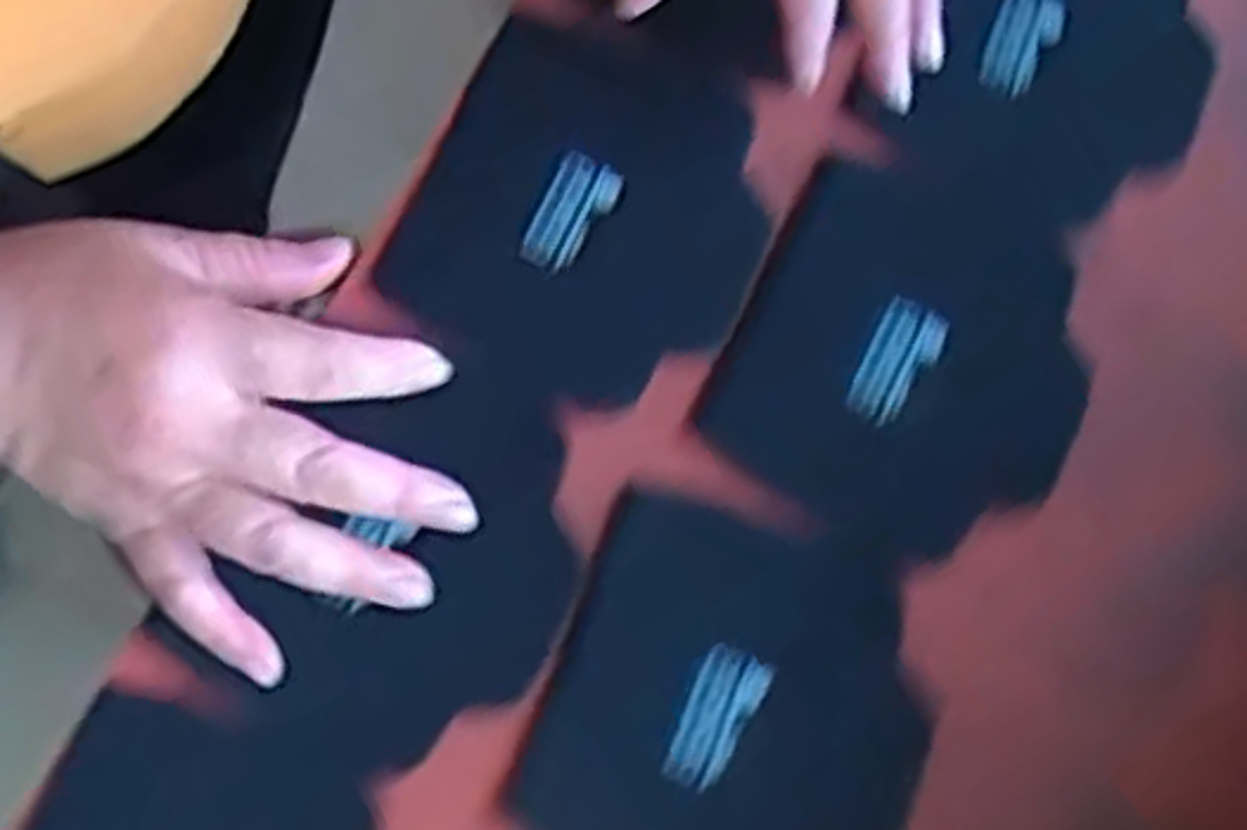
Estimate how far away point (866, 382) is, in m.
0.513
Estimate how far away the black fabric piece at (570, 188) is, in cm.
51.6
